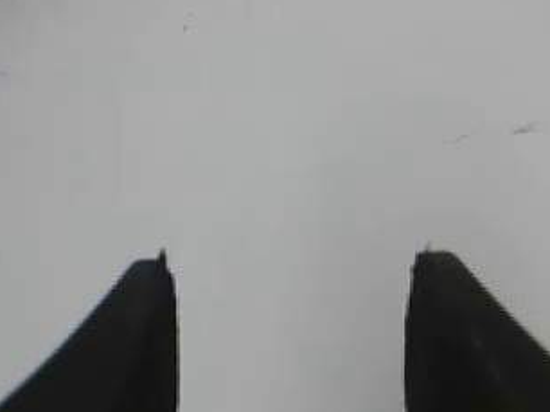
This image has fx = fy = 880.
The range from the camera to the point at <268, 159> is 14.8 inches.
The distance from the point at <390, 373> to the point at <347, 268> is 1.7 inches.
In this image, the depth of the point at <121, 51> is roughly 16.1 inches.
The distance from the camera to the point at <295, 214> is 14.2 inches.
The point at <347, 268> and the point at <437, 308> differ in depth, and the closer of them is the point at <437, 308>.
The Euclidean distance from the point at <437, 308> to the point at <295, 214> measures 10.2 inches.
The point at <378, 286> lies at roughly 13.6 inches from the camera.
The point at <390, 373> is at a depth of 12.9 inches.
